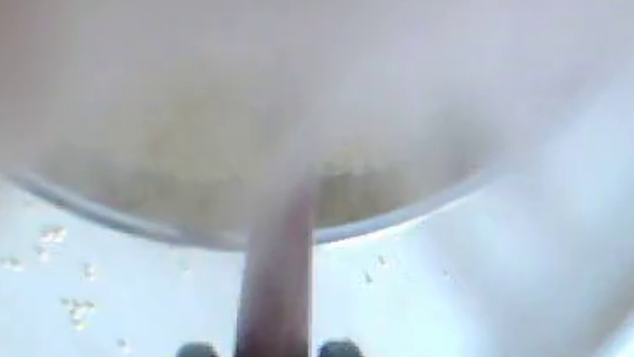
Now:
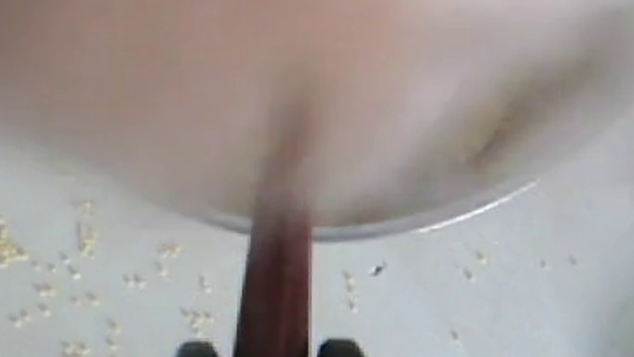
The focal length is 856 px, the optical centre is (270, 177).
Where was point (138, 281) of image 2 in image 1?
[14, 264]
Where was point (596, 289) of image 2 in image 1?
[494, 304]
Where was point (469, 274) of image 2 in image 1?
[371, 278]
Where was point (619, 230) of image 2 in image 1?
[522, 246]
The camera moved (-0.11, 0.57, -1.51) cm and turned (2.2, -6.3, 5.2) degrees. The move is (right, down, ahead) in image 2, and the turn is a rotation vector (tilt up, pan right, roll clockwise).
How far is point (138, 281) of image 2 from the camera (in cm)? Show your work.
Same point in image 1: (14, 264)
Lens distortion: small
With the camera's turn undone = (14, 264) rotated by (-2.2, 6.3, -5.2) degrees = (123, 313)
Parallax in y = 313 - 281 = 32 px
Pixels from centre = 313 - 177 = 136 px
Depth = (focal length * move down - pixels from centre * move ahead) / parallax = (856 * 0.57 - 136 * (-1.51)) / 32 = (487.92 - (-205.36)) / 32 = 693.28 / 32 = 21.7 cm
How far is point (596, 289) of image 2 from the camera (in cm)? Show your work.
Same point in image 1: (494, 304)
Lens distortion: small
With the camera's turn undone = (494, 304) rotated by (-2.2, 6.3, -5.2) degrees = (612, 317)
Parallax in y = 317 - 289 = 28 px
Pixels from centre = 317 - 177 = 140 px
Depth = (focal length * move down - pixels from centre * move ahead) / parallax = (856 * 0.57 - 140 * (-1.51)) / 28 = (487.92 - (-211.4)) / 28 = 699.32 / 28 = 25.0 cm
